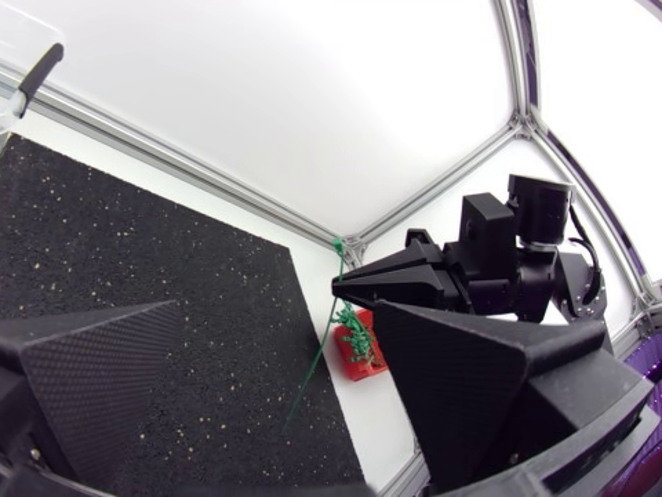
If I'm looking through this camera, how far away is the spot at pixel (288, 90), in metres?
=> approximately 0.509 m
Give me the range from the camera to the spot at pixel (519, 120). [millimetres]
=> approximately 803 mm
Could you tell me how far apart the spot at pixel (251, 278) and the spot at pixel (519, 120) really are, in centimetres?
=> approximately 90.8 cm
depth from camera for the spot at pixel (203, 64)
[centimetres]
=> approximately 40.2 cm
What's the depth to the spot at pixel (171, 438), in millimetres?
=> approximately 257 mm
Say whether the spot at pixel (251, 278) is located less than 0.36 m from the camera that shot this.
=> no
